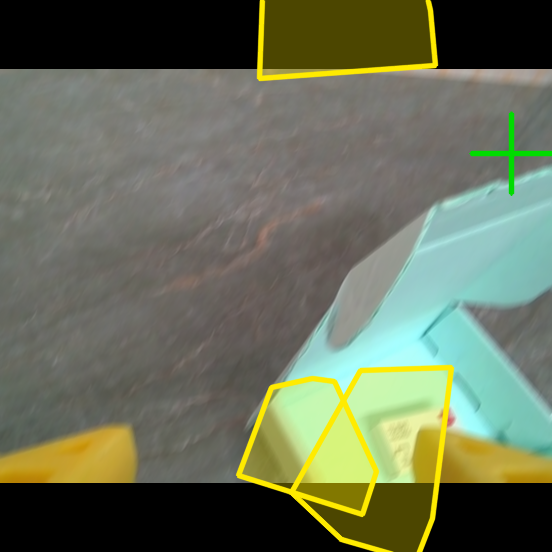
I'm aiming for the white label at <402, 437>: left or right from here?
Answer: Right.
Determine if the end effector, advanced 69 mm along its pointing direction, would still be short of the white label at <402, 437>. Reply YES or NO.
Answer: YES.
